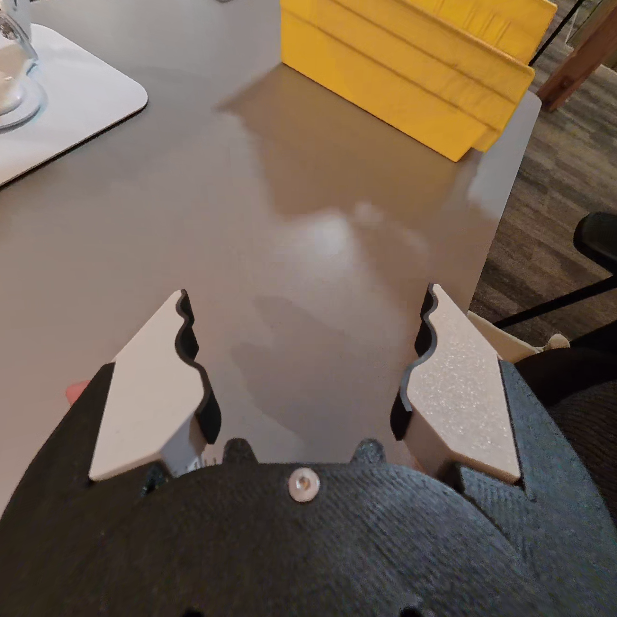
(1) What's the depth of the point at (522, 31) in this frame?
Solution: approx. 34.2 cm
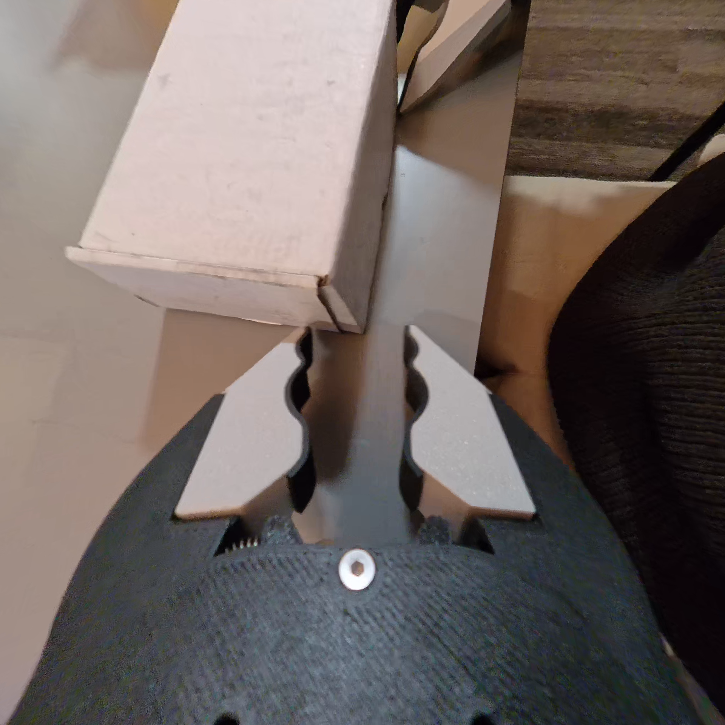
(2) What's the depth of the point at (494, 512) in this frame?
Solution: approx. 6.3 cm
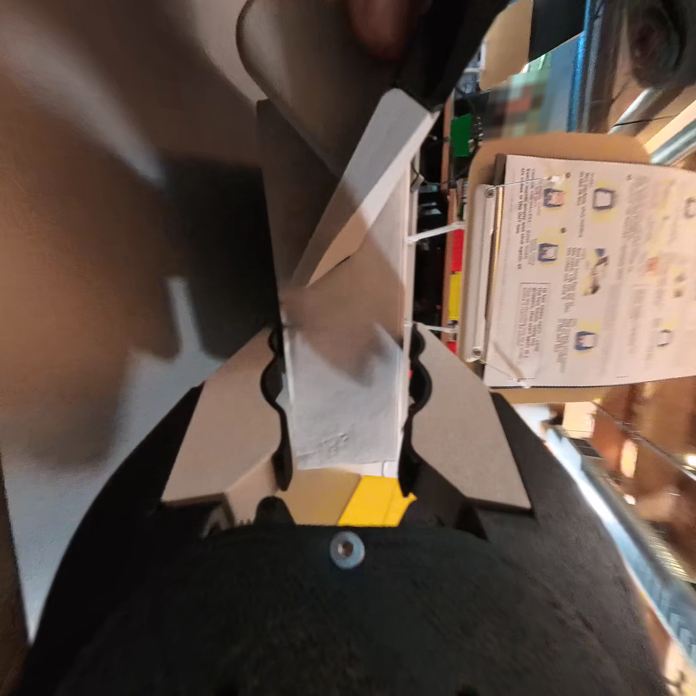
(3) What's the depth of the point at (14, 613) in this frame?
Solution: approx. 8.6 cm
